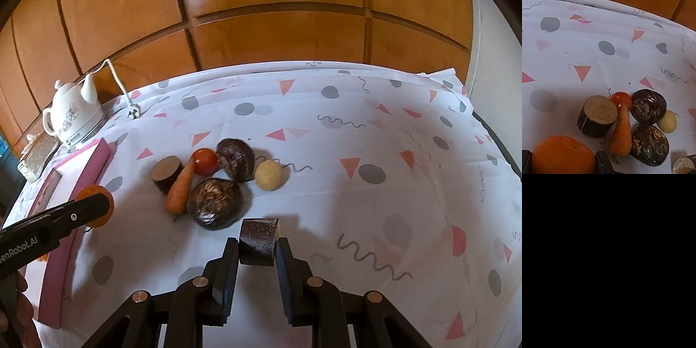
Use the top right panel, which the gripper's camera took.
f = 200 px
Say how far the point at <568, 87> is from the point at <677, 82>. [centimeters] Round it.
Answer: About 22 centimeters
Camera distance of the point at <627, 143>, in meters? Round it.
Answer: About 0.18 meters
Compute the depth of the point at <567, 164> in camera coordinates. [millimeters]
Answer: About 99 millimeters
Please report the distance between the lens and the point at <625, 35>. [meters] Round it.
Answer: About 0.35 meters
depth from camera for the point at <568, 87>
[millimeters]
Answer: About 228 millimeters
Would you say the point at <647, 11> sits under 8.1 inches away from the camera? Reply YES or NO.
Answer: NO
